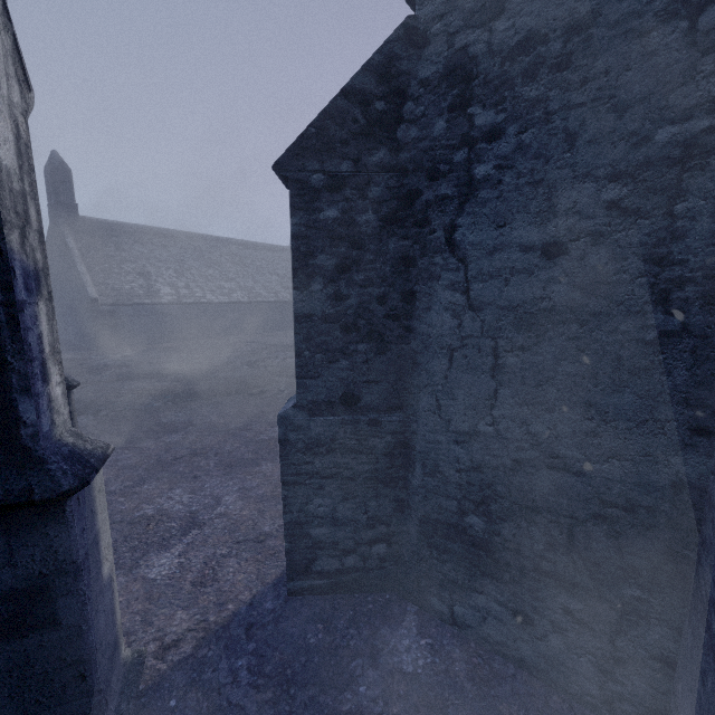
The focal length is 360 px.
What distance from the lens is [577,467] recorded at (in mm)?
2953

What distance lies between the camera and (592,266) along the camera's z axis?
2.72 m

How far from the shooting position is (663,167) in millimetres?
2408

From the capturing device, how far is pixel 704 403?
2428 mm

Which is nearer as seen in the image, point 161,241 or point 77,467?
point 77,467

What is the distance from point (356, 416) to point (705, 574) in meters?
2.87

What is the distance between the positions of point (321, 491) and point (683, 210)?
3957 mm

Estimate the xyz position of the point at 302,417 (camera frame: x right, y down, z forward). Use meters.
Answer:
(-0.61, 0.65, 3.92)

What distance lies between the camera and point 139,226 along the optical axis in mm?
29625

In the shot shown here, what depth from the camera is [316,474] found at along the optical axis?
13.2 feet

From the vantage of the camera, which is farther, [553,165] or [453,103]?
[453,103]

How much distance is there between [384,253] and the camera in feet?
11.9

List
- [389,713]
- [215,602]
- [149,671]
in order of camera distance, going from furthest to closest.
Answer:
1. [215,602]
2. [149,671]
3. [389,713]

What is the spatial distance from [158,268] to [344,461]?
95.6ft

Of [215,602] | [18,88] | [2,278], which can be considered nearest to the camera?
[2,278]

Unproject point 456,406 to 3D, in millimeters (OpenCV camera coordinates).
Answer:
(980, 482, 3543)

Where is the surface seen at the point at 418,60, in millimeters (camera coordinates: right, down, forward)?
(562, -2739, 3301)

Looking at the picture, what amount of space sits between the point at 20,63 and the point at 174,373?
50.2ft

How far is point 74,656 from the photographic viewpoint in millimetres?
2436

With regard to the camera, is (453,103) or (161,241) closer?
(453,103)

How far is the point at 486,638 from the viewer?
3.66 metres

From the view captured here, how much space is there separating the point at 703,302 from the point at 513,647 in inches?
137

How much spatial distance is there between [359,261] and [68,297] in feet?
97.8
